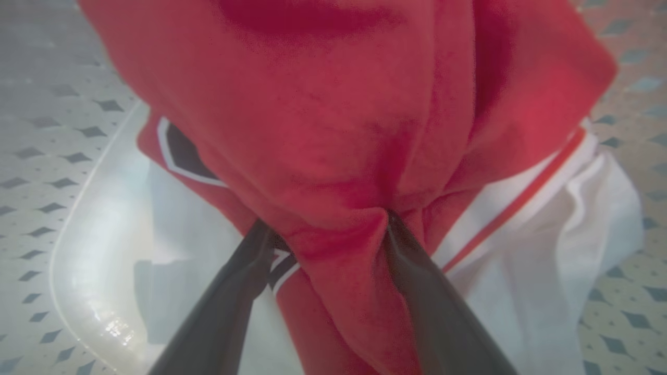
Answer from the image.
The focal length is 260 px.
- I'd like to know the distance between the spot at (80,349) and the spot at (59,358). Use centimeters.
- 1.0 cm
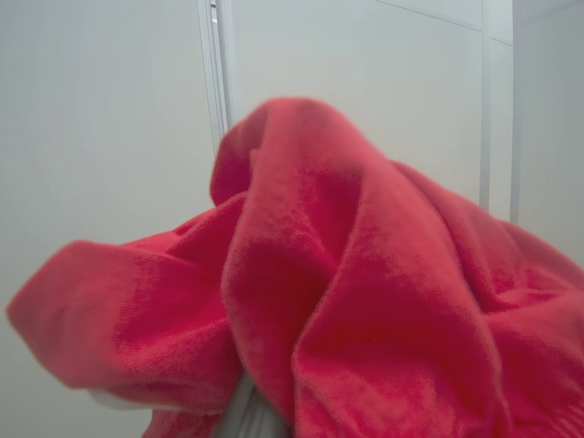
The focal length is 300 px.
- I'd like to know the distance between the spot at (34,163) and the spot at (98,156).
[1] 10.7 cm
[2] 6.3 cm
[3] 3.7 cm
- 1
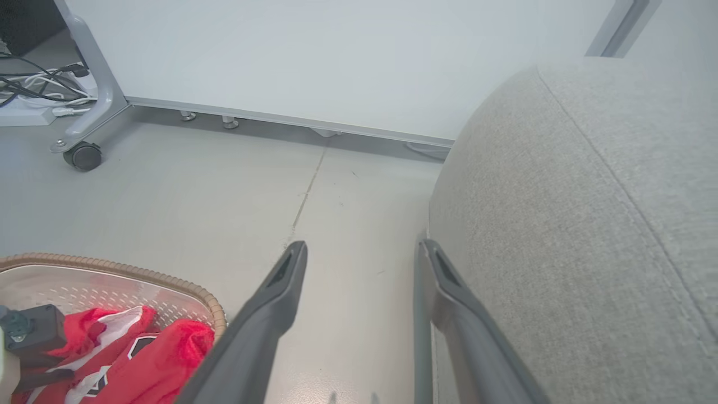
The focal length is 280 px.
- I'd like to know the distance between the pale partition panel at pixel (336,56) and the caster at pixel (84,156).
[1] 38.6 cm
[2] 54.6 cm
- 2
